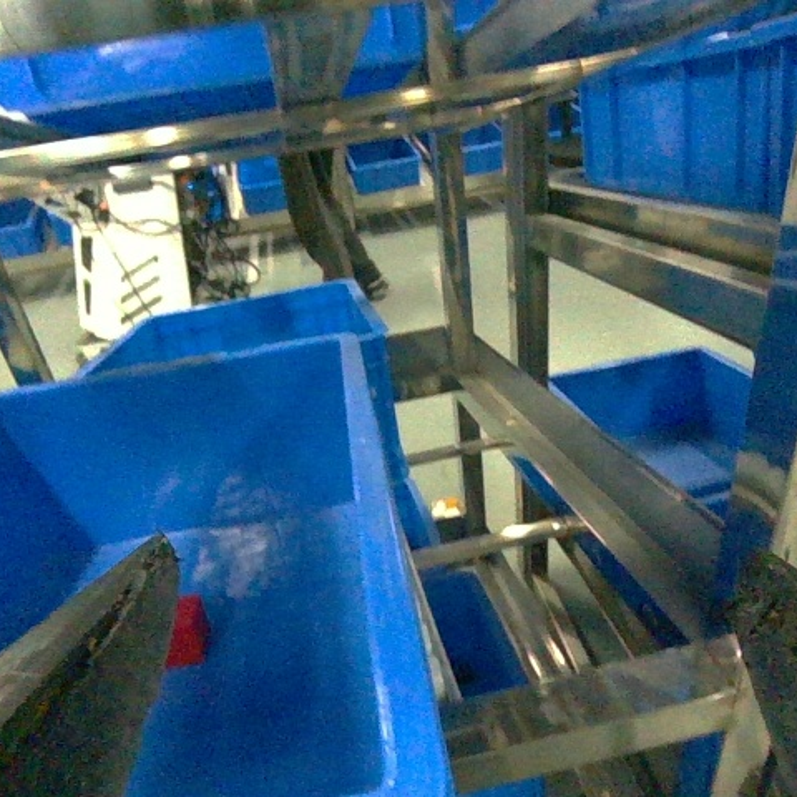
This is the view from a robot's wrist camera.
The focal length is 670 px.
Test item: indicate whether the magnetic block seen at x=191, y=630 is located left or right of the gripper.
left
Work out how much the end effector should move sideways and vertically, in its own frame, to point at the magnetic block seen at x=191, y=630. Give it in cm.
left 16; down 30
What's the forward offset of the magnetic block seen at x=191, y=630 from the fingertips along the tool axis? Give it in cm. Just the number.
25
